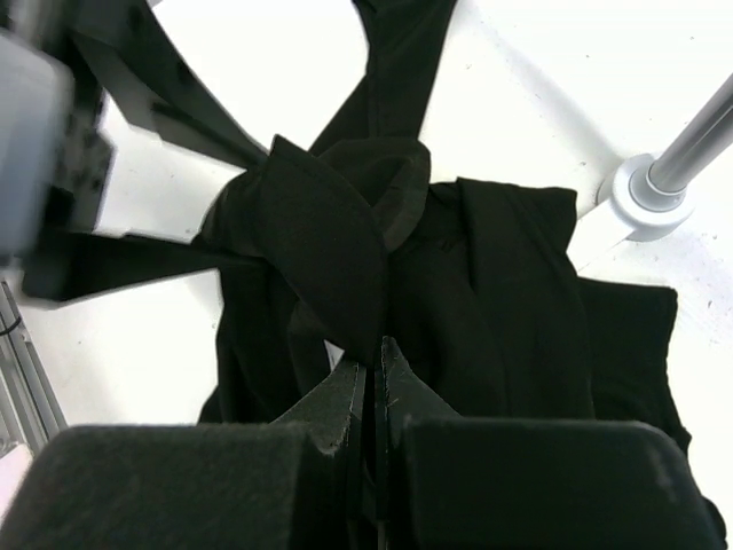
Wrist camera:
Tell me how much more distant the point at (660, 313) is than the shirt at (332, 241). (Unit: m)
~0.162 meters.
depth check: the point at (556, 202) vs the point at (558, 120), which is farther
The point at (558, 120).
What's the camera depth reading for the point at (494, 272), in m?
~0.293 meters.
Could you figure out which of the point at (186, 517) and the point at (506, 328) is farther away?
The point at (506, 328).
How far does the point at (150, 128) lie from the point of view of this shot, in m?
~0.195 meters.
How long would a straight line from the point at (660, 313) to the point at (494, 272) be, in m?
~0.114 meters.
